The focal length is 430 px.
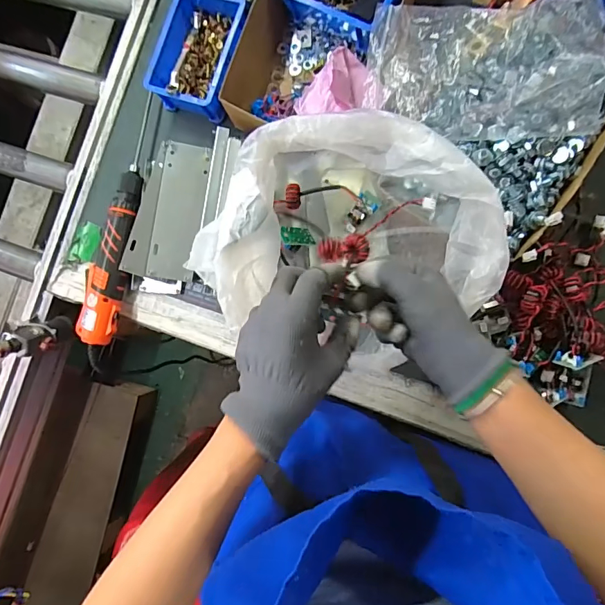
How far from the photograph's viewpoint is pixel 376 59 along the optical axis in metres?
0.460

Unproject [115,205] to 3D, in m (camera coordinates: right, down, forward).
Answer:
(-0.244, -0.126, 0.561)

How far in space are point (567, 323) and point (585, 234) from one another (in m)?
0.125

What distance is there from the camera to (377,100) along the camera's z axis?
0.465 meters

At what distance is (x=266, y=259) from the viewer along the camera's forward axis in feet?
1.538

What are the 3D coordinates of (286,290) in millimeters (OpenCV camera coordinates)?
(-12, -9, 334)

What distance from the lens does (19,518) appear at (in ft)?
4.145

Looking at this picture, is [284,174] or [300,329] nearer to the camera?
[300,329]

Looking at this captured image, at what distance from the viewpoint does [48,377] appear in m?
0.680

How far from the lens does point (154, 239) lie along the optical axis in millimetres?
563

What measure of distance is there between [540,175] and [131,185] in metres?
0.501

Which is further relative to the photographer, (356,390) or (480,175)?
(356,390)

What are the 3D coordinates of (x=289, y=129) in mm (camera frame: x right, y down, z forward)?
(-13, -161, 397)

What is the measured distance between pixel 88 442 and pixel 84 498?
6.09 inches

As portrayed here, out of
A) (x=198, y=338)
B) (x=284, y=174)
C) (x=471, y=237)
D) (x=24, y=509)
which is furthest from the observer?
(x=24, y=509)

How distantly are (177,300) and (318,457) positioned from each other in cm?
28.9

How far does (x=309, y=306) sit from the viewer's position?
12.63 inches

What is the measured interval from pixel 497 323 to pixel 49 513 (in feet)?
4.505

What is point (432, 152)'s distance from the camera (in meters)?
0.380

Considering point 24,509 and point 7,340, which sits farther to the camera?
point 24,509

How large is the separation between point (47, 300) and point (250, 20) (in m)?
0.476

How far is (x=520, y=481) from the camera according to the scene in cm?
32.0

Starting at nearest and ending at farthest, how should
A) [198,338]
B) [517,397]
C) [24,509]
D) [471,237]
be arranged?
[517,397] < [471,237] < [198,338] < [24,509]
